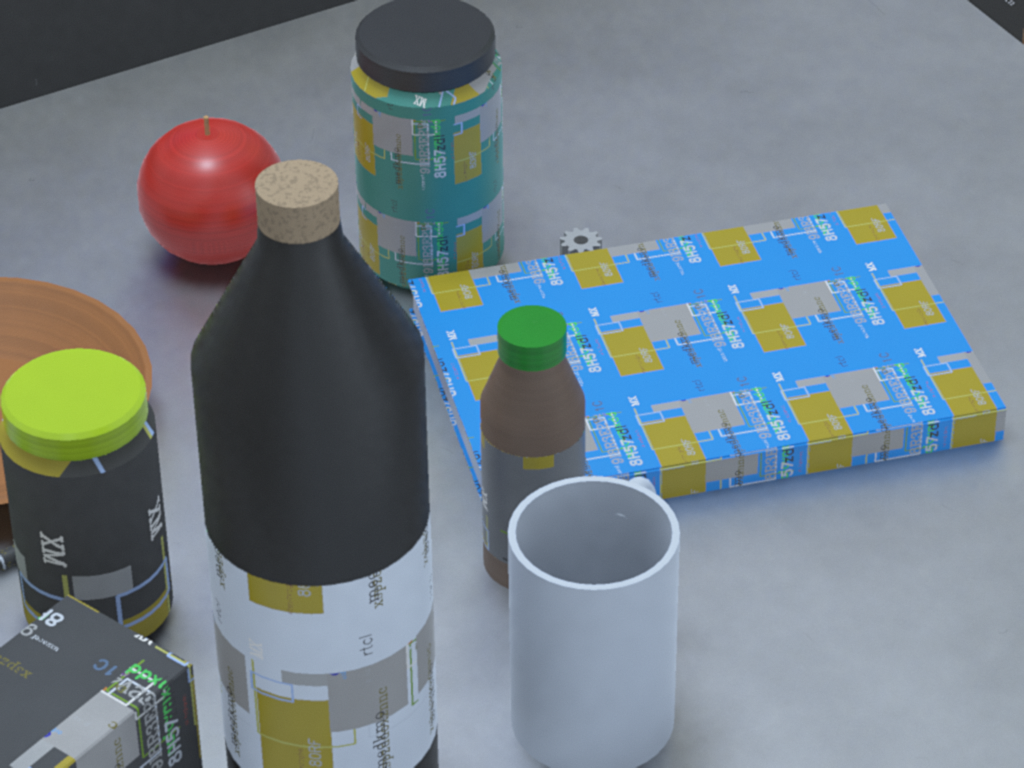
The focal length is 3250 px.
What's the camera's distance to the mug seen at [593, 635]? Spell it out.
one hundred thirty-two centimetres
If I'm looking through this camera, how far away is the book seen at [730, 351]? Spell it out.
one hundred fifty-six centimetres
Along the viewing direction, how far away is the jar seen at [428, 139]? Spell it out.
one hundred fifty-seven centimetres
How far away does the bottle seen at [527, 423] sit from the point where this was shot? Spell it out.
one hundred forty centimetres
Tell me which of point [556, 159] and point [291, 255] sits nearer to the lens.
point [291, 255]
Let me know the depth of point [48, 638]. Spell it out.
one hundred thirty-four centimetres
